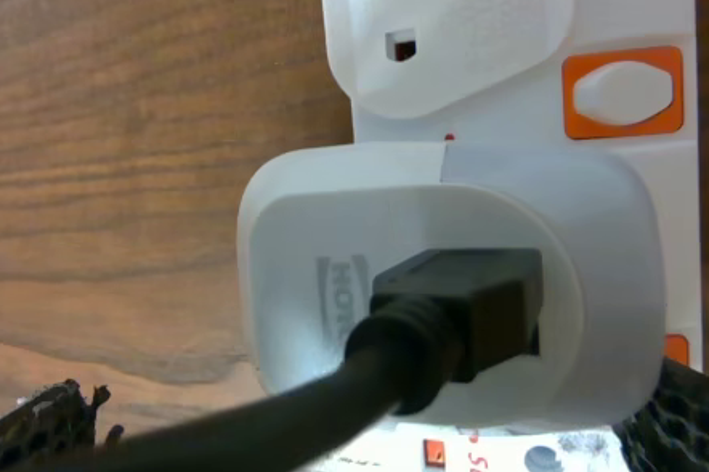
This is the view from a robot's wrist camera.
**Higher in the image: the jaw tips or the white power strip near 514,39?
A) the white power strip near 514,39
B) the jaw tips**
A)

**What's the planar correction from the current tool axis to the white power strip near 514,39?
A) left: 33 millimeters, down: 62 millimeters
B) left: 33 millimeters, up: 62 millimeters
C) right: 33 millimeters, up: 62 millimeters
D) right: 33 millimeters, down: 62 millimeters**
C)

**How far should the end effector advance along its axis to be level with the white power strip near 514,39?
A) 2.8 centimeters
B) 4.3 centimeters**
A)

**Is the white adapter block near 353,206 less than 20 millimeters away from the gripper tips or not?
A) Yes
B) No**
B)

